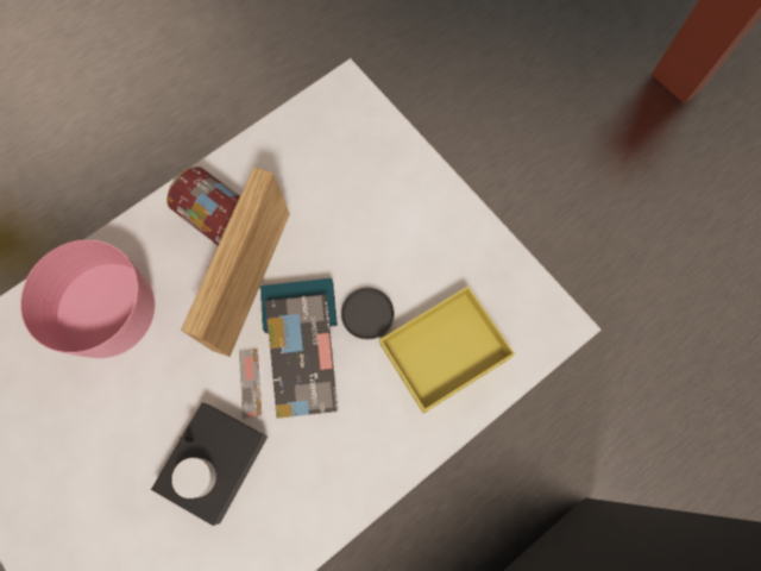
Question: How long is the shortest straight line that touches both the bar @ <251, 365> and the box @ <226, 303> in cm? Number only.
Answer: 0.8

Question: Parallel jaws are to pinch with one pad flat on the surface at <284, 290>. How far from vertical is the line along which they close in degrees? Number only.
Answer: 0

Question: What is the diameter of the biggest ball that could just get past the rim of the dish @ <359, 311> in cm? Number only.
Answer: 7.1

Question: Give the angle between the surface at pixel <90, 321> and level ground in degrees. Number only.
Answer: 0

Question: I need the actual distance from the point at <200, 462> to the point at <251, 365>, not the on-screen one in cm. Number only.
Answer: 14.4

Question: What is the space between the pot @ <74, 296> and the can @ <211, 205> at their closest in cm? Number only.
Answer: 9.0

